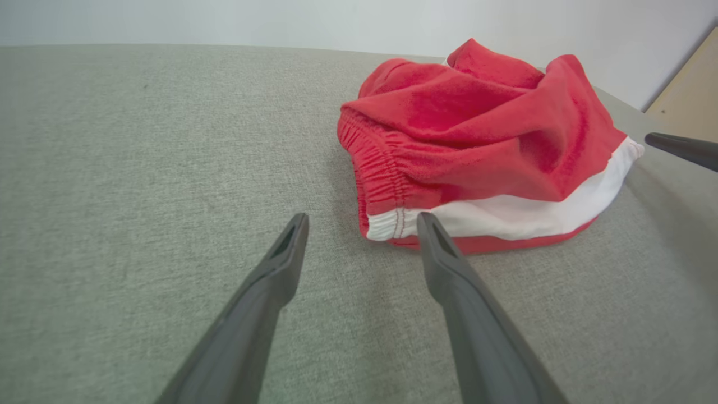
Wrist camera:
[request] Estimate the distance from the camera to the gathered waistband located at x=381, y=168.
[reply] 120 millimetres
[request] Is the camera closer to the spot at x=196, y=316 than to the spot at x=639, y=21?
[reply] Yep
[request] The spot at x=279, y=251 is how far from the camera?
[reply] 84 millimetres
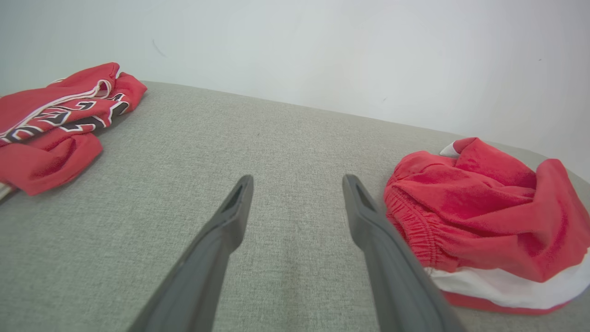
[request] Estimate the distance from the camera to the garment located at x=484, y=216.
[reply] 146 millimetres
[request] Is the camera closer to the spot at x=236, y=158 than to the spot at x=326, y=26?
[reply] Yep
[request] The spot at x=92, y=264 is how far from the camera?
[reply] 128 millimetres
